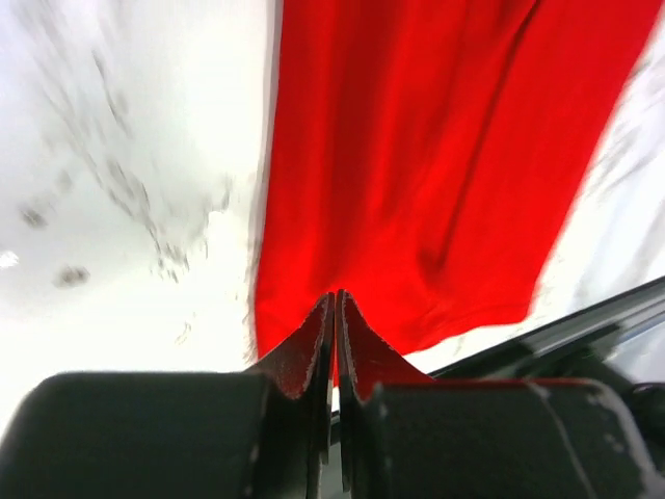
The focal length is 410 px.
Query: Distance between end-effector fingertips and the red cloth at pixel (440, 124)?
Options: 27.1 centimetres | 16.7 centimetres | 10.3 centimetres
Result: 10.3 centimetres
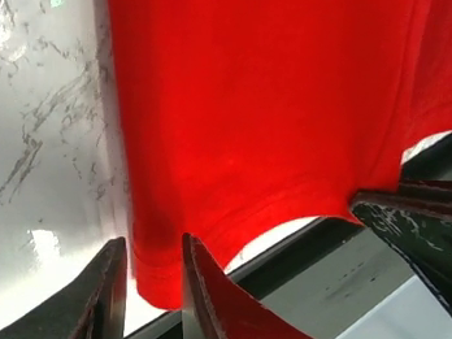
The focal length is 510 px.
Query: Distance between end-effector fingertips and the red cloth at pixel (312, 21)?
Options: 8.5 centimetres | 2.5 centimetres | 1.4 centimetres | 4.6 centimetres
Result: 8.5 centimetres
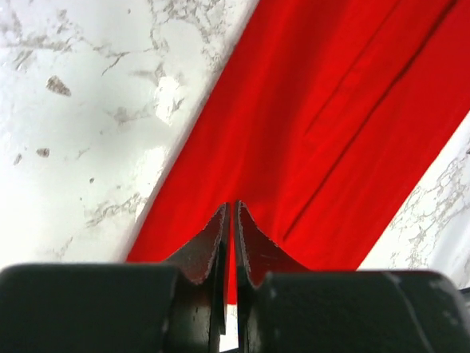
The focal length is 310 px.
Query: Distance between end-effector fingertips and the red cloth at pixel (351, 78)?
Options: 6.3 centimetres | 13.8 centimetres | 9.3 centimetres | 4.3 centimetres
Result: 13.8 centimetres
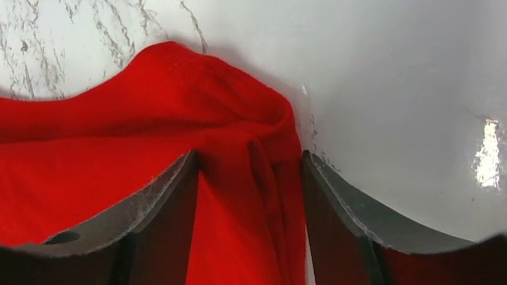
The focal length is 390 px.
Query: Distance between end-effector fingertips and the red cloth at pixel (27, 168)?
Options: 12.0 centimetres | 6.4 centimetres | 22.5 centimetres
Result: 12.0 centimetres
